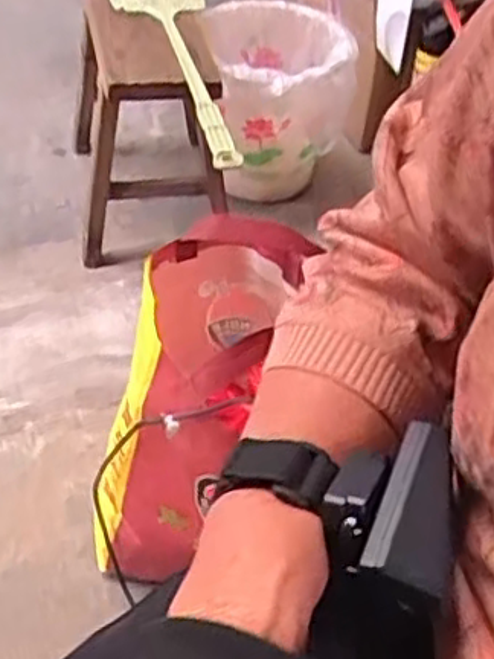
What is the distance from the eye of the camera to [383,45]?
1.280m

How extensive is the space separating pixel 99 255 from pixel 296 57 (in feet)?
1.302

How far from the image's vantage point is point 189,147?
4.690 feet

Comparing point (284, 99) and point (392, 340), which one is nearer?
point (392, 340)

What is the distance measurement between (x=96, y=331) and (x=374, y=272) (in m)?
0.809

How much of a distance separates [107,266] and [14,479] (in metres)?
0.348

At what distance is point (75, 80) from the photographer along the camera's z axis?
1.591 meters

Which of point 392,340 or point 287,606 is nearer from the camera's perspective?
point 287,606

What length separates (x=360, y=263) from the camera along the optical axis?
39.3 centimetres

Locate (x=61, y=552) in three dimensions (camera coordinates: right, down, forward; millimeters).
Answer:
(-196, 236, 930)

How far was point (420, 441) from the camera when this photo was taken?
0.332 m

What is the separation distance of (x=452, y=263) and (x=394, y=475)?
0.319 ft

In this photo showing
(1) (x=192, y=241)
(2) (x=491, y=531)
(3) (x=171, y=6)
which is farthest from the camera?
(3) (x=171, y=6)

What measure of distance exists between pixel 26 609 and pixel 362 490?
2.169ft

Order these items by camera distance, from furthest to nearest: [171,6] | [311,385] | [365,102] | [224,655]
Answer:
[365,102], [171,6], [311,385], [224,655]

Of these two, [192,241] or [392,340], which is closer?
[392,340]

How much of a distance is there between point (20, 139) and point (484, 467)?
1.203 m

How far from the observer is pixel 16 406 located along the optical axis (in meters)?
1.047

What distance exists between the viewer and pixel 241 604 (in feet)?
0.970

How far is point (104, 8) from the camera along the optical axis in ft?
3.726

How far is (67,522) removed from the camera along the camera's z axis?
0.929m

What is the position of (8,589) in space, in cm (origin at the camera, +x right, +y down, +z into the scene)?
(-24.5, 26.7, 90.0)

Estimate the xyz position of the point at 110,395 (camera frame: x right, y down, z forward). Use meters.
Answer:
(-0.164, 0.080, 1.073)
